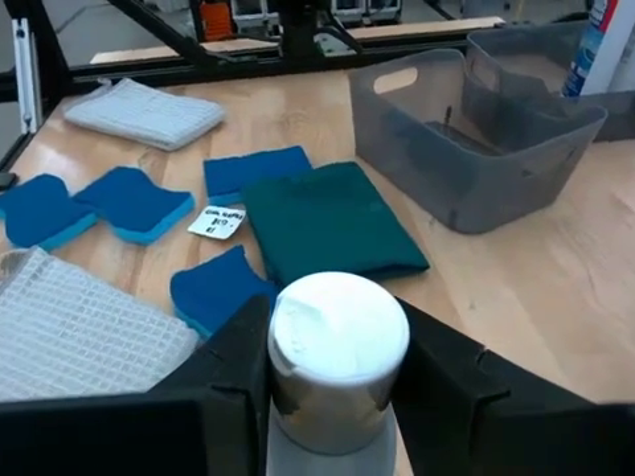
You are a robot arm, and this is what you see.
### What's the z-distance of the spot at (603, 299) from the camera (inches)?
12.1 inches.

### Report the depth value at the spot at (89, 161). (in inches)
18.3 inches.

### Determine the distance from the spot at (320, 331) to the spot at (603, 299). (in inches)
12.0 inches.

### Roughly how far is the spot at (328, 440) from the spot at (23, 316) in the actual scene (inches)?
11.1 inches.

